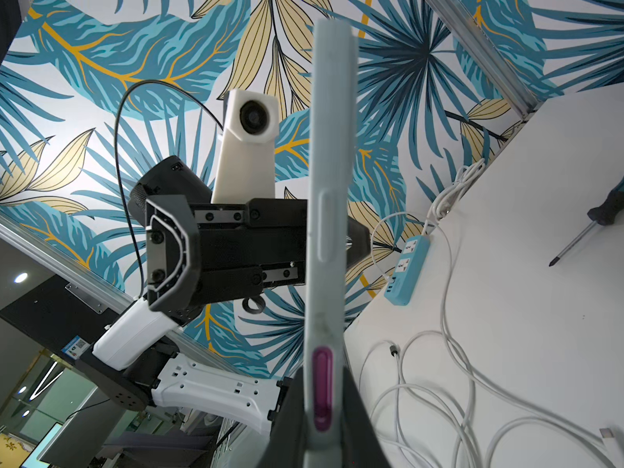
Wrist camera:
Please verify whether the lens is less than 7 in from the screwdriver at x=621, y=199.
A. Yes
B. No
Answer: B
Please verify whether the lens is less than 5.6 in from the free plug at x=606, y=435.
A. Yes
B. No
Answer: B
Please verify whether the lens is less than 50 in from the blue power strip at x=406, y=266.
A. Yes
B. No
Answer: A
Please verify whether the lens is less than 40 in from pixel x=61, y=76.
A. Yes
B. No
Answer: A
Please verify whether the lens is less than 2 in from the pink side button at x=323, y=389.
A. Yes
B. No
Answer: B
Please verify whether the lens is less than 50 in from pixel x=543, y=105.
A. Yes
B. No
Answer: A
